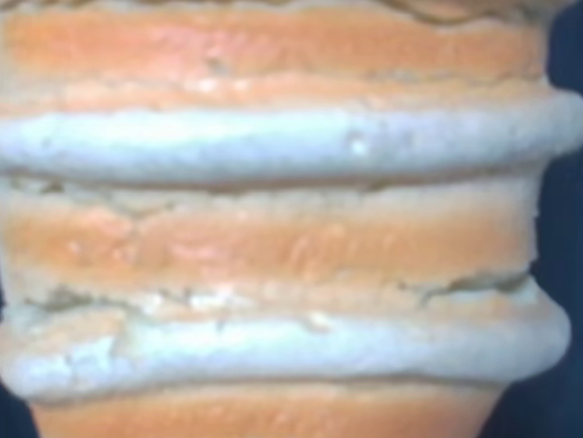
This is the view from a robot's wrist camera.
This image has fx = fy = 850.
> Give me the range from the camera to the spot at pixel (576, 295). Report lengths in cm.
28.2 cm
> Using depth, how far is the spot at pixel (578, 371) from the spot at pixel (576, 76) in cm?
9.6 cm
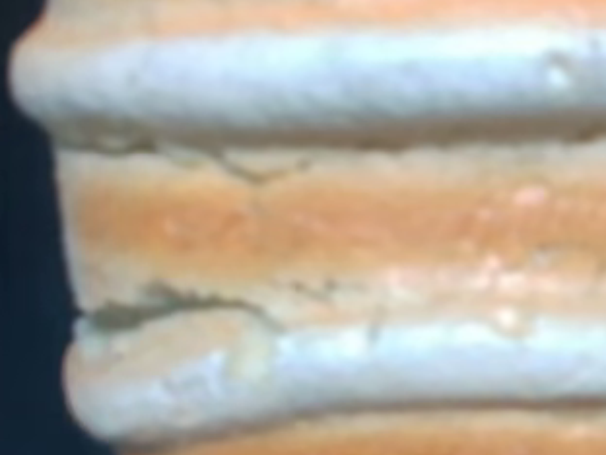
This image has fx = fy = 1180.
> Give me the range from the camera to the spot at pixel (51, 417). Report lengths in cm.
35.1 cm
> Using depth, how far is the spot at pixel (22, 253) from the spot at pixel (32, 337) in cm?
2.4 cm
